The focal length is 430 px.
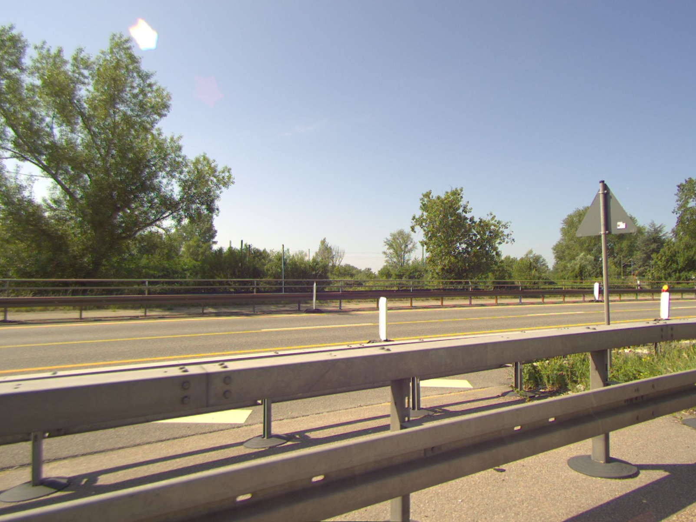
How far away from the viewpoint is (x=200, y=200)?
22.4m

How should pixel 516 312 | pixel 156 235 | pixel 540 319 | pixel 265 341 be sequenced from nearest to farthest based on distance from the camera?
pixel 265 341, pixel 540 319, pixel 516 312, pixel 156 235

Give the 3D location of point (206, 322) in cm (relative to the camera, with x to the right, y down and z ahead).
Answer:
(-448, 190, 1372)

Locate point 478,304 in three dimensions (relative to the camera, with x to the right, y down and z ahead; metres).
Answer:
(6.78, 2.19, 22.05)

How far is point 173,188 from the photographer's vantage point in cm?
2354

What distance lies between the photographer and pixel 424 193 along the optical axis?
33550 mm

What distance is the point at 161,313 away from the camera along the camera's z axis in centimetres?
1577

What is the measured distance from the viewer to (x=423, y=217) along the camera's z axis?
32174 mm

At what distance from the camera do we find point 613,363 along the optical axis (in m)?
6.14

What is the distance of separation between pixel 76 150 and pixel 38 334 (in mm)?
12511

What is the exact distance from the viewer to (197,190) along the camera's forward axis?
23.1 m

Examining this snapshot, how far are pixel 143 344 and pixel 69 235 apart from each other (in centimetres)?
1336

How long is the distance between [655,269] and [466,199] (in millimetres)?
31978

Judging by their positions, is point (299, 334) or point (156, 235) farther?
point (156, 235)

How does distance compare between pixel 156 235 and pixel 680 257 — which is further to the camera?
pixel 680 257

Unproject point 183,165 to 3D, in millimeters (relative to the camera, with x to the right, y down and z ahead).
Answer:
(-8905, -4971, 23489)

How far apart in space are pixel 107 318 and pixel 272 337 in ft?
21.6

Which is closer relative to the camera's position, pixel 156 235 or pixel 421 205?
pixel 156 235

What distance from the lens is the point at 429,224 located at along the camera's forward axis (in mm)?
31550

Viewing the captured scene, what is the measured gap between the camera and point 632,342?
3594 mm

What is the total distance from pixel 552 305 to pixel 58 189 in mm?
25130

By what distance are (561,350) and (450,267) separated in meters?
29.9

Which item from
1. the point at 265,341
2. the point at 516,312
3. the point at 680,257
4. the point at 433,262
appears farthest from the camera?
the point at 680,257
